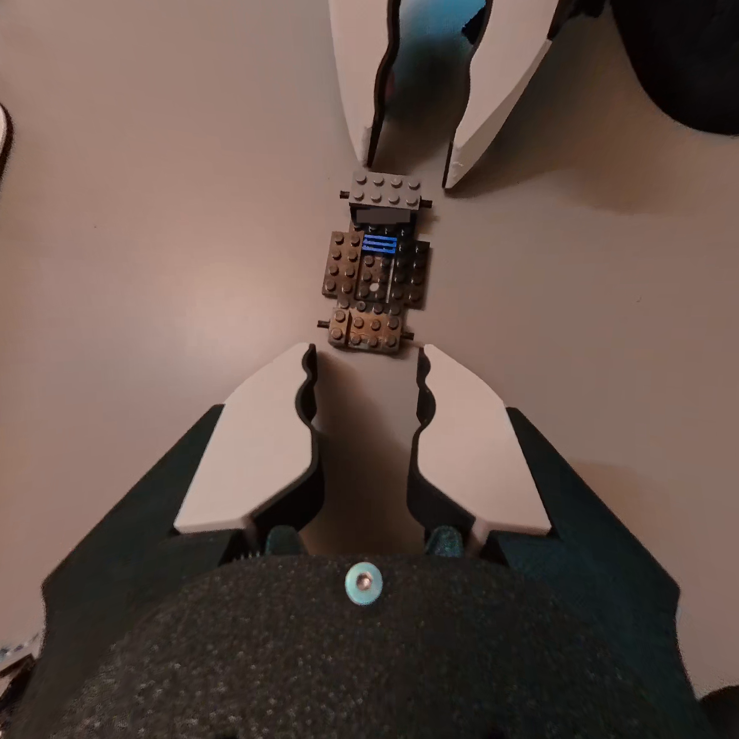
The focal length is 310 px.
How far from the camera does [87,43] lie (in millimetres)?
177

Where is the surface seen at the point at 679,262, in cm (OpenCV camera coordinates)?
(14.7, -5.1, 14.7)

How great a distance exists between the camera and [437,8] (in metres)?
0.170

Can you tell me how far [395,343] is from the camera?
13.9 centimetres

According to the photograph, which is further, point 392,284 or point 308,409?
point 392,284

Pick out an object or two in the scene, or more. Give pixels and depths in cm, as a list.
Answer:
- grey plate (386, 190): 14.3 cm
- small lego chassis (378, 272): 15.3 cm
- pale counter (160, 280): 15.8 cm

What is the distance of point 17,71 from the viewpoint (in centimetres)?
17.7

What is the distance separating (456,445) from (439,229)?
0.387ft

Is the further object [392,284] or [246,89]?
[246,89]

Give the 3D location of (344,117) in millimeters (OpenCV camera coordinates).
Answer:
(-13, -134, 165)

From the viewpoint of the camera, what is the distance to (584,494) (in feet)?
0.223

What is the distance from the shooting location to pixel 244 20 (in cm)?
17.5

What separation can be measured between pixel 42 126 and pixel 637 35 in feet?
1.039

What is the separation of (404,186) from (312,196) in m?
0.049

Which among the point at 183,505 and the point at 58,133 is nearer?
the point at 183,505

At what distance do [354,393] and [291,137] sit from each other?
0.140 metres

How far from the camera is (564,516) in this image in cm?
6.4

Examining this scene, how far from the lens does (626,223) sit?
150mm
